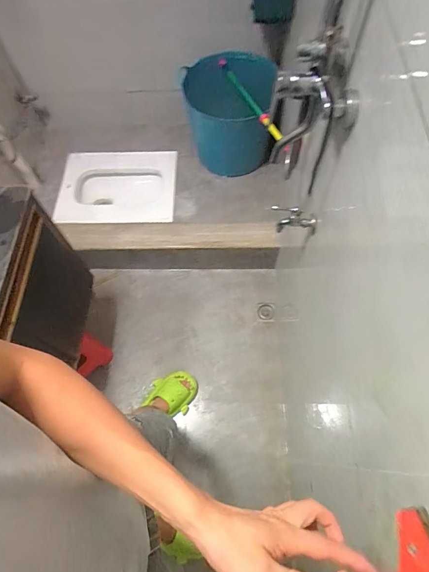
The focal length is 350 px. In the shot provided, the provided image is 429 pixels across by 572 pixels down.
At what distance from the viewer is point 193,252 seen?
152.3 centimetres

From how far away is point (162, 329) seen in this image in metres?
1.541

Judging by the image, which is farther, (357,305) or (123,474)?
(357,305)

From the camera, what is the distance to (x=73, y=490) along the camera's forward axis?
1.058 ft

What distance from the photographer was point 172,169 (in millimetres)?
1642

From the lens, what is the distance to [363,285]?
4.682ft

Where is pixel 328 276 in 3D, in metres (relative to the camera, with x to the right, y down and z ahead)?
(0.489, -0.037, 1.491)

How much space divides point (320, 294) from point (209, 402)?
0.657 meters

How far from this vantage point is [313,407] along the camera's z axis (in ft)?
4.438

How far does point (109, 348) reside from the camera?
1.499 metres

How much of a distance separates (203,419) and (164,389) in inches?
7.86

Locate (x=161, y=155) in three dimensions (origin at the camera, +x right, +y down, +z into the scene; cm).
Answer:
(-26.0, -63.6, 171.1)

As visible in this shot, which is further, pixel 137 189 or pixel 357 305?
pixel 137 189

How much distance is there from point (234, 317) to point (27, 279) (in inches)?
33.63

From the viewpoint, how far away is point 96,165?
1712mm

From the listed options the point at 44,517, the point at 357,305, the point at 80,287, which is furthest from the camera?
the point at 357,305

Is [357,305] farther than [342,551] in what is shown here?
Yes

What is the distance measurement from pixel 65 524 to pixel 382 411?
1274mm

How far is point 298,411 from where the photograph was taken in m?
1.358

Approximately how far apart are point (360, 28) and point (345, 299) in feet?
3.415

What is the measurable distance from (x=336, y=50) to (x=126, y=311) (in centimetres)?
127.3

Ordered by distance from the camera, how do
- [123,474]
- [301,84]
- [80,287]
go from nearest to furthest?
[123,474] < [301,84] < [80,287]

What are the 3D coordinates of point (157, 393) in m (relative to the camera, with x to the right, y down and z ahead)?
(-0.226, 0.429, 1.367)
